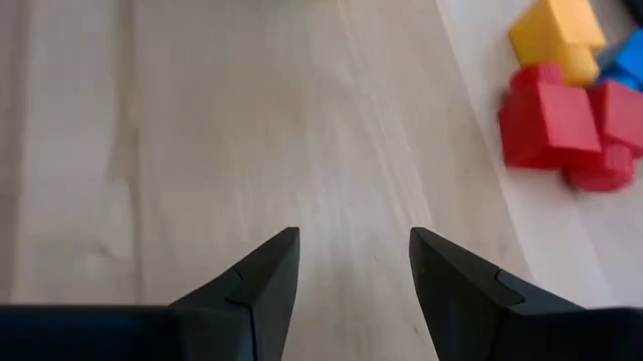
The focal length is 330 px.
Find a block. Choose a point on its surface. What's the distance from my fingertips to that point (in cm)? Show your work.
Where the fingertips would meet: at (355, 238), depth ≈ 10.9 cm
Block: at (546, 118), depth ≈ 16.5 cm
Forward = object depth − fingertip depth = 16.5 − 10.9 = 5.6 cm
Right of the fingertips ≈ 10.3 cm
Down from the fingertips ≈ -5.2 cm
Straight-line distance = √(forward² + right² + down²) = √(5.6² + 10.3² + (-5.2)²) = 12.8 cm
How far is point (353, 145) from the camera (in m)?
0.175
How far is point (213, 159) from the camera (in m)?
0.159
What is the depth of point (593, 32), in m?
0.189
